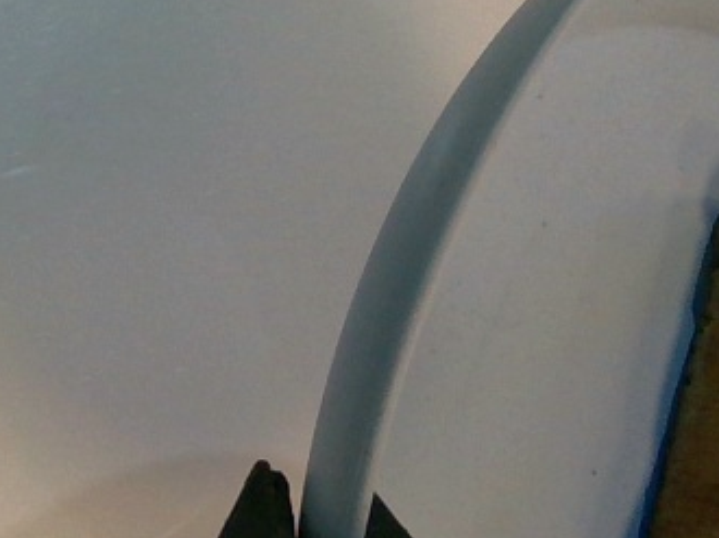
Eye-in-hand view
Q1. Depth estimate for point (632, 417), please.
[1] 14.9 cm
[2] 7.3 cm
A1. 1

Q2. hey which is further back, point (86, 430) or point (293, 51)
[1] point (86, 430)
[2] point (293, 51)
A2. 2

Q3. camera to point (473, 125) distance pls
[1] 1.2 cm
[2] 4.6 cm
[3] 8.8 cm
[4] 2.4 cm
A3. 3

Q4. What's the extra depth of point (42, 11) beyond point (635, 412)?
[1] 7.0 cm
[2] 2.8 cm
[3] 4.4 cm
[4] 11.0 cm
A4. 4

